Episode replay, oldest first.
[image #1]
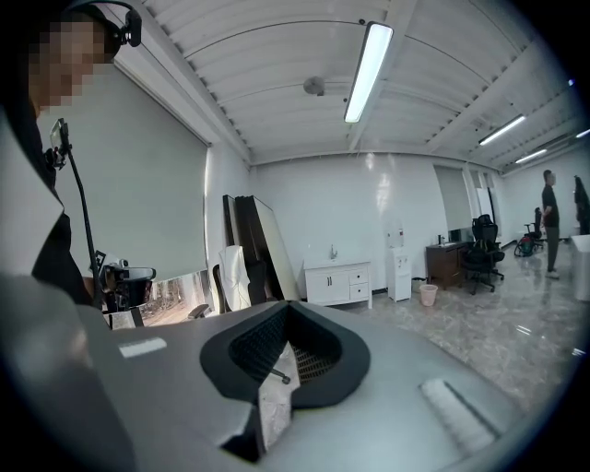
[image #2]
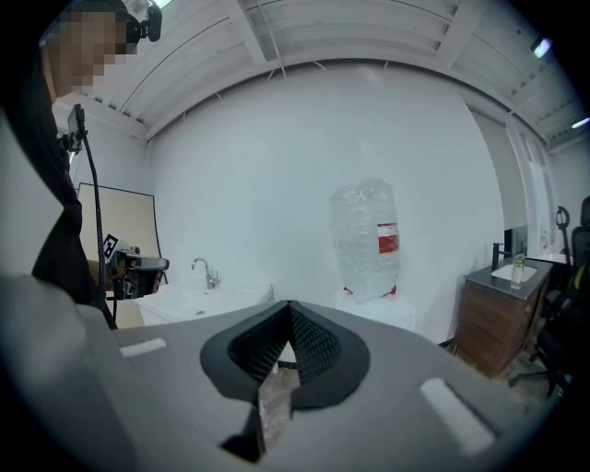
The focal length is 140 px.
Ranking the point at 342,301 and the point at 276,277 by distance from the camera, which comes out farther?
the point at 276,277
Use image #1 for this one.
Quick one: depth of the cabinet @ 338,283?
about 195 centimeters
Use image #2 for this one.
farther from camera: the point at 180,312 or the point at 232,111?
the point at 232,111
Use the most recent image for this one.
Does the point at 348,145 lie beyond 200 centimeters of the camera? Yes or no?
no
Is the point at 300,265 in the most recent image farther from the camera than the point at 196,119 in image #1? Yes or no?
no
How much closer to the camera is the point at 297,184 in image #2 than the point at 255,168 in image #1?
177 centimeters
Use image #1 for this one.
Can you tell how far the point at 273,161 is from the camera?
about 269 centimeters
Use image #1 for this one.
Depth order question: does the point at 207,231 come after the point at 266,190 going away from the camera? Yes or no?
no
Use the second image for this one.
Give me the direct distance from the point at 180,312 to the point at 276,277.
about 63 centimeters
